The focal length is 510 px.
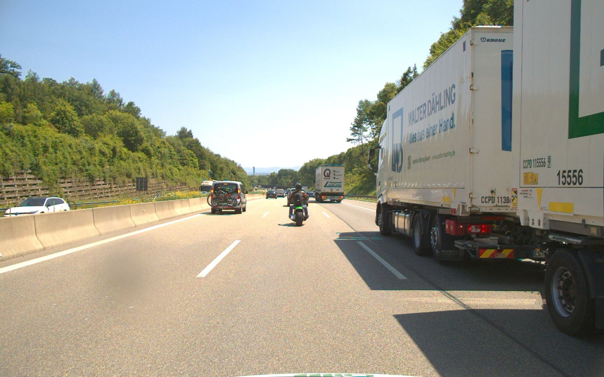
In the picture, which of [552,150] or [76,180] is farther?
[76,180]

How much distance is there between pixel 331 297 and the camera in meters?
7.15

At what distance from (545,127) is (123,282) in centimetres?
648

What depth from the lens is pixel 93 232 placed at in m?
14.9

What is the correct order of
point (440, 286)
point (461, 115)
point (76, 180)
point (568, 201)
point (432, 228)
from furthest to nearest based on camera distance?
1. point (76, 180)
2. point (432, 228)
3. point (461, 115)
4. point (440, 286)
5. point (568, 201)

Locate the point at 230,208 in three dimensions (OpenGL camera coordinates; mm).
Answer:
(-4109, -1169, -27131)

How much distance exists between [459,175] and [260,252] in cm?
513

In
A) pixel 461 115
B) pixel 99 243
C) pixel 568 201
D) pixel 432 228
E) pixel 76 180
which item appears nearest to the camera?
pixel 568 201

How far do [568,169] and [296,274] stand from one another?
16.1ft

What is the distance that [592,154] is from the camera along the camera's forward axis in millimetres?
4967

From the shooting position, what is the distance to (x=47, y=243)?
12.1 metres

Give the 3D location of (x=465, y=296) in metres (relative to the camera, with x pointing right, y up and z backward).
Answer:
(2.26, -1.51, -7.23)

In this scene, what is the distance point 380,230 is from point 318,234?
116 inches

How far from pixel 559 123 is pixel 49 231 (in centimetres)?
1156

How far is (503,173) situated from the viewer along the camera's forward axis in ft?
24.8

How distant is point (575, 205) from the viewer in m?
5.26

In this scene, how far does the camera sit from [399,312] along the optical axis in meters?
6.34

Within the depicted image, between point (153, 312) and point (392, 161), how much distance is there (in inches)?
385

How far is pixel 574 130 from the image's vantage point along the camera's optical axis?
531cm

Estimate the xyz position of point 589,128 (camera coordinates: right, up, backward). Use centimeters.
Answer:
(281, 54, -505)

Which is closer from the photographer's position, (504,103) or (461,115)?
(504,103)

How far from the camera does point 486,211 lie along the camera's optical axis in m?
7.64

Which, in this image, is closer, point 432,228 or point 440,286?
point 440,286
